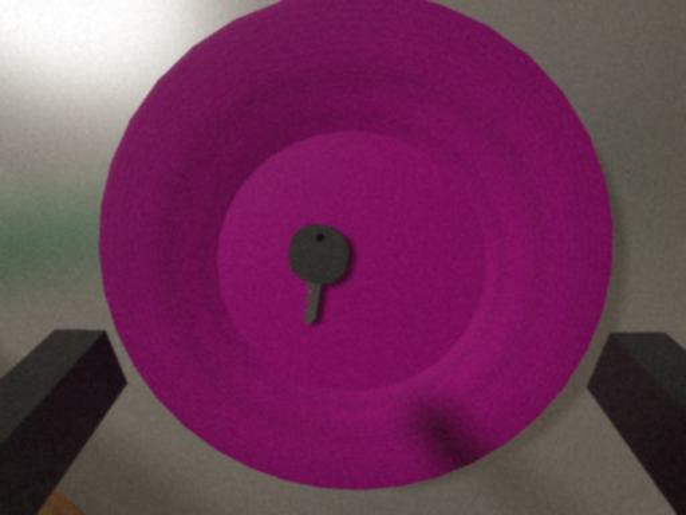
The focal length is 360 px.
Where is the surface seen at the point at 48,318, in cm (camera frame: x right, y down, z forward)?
(-14.5, 3.0, 17.9)

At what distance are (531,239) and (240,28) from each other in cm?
14.0

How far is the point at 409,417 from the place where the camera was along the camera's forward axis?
0.174m

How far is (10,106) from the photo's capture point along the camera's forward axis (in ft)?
0.513

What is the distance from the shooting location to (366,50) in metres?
0.135

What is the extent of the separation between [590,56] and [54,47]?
21.9cm

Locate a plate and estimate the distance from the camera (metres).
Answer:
(420,216), 0.158 metres

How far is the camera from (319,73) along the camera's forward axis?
139 mm

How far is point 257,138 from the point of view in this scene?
0.149m

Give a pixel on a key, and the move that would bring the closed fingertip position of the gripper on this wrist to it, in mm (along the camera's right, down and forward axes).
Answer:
(316, 260), offset (-14, -20, 82)

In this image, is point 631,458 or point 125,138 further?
point 631,458

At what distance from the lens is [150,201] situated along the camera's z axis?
15.1cm

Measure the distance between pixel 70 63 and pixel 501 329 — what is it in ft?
0.715

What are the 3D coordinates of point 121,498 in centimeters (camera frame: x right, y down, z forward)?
(-12.5, 13.5, 20.4)

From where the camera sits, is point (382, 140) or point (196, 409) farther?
point (196, 409)

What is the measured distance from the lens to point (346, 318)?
17.0cm

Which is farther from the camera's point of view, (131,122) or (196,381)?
(196,381)

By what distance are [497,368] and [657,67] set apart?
0.457 feet

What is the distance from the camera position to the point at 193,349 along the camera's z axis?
0.168 meters
